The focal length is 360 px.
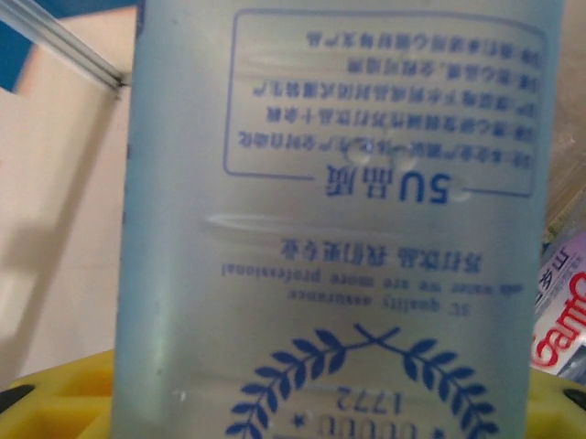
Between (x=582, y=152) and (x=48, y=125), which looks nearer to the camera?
(x=582, y=152)

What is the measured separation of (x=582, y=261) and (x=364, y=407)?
4.46 inches

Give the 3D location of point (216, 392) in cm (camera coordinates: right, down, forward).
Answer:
(-1.1, 2.6, 5.4)

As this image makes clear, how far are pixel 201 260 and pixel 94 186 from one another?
2.269 feet

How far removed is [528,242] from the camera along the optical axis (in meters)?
0.054

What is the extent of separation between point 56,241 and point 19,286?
0.332 feet

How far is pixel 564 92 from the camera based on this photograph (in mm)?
206

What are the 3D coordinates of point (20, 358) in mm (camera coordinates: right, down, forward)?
(-463, 237, 610)

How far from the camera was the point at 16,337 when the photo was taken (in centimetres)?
62.8

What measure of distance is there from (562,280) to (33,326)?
750 mm

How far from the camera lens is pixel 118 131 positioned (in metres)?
0.668

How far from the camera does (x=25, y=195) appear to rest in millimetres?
633

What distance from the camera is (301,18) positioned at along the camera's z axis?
5.4 centimetres

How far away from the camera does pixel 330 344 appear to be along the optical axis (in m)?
0.054

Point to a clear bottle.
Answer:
(339, 229)

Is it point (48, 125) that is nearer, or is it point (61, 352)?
point (61, 352)

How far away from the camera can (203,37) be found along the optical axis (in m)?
0.056

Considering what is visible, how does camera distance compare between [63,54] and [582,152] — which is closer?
[582,152]
